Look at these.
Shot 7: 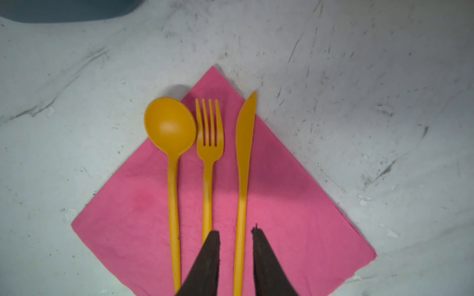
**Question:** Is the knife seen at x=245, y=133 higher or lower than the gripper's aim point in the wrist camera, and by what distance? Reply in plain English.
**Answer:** Target offset 0.033 meters up.

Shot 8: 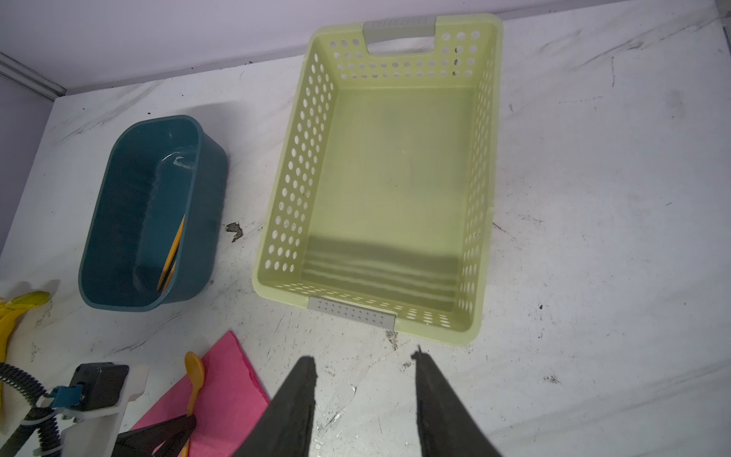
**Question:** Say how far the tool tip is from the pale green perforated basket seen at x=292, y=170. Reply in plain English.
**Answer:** That's about 0.236 meters.

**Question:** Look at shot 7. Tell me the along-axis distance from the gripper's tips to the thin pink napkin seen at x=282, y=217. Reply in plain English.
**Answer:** Around 0.039 meters to go.

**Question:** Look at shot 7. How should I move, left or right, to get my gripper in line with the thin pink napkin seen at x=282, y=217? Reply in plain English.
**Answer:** I'm going with right.

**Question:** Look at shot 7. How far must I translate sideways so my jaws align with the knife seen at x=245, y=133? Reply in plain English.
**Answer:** Best guess: 0.011 meters right.

